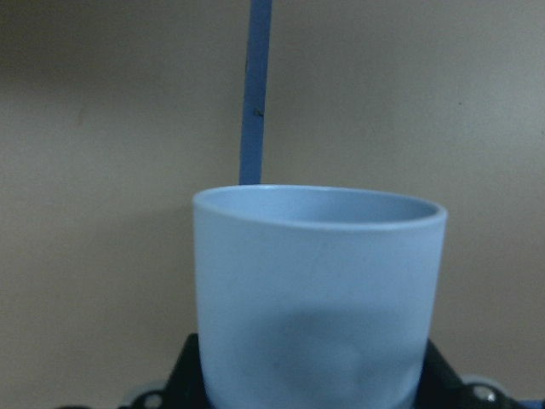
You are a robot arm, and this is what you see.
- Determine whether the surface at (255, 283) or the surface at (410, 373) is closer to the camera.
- the surface at (255, 283)
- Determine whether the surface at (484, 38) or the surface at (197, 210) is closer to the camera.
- the surface at (197, 210)
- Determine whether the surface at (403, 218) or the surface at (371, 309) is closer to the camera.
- the surface at (371, 309)
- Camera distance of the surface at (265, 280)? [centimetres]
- I'd say 10.7 cm.
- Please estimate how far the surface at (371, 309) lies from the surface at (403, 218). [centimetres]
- roughly 8.6 cm
